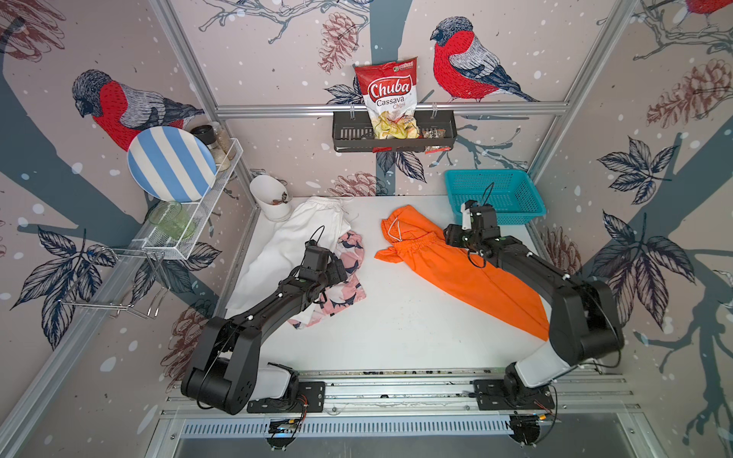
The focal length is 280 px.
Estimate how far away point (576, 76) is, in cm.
88.2
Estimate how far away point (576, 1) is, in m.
0.743
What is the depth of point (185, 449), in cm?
69.9
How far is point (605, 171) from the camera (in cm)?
81.7
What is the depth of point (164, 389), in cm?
75.0
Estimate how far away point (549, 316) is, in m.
0.500
